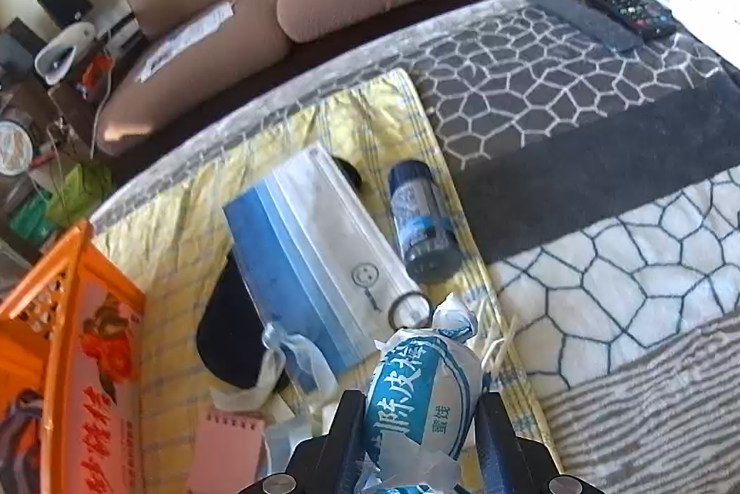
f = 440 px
1. If this photo were converted to a disparity image with closer points shown lighter, which would be lighter, the blue mask pack or the blue-and-white wrapped packet at <420, 393>?
the blue-and-white wrapped packet
2. In the horizontal range covered by the black pouch and the dark blue bottle at <424, 222>, is the dark blue bottle at <424, 222> at the right or left end?
right
3. To get the pink notepad centred in the shot as soon as possible, should the camera turn right or left?
left
4. If you walked around to the far side and faced the camera, would the dark blue bottle at <424, 222> be on your right or left relative to the pink notepad?
left
5. Does the blue-and-white wrapped packet at <420, 393> sit sideways between the black pouch and the image's left edge?
no
6. Moving straight from the camera at a steady speed, which of the blue-and-white wrapped packet at <420, 393> or the black pouch would be reached later?
the black pouch
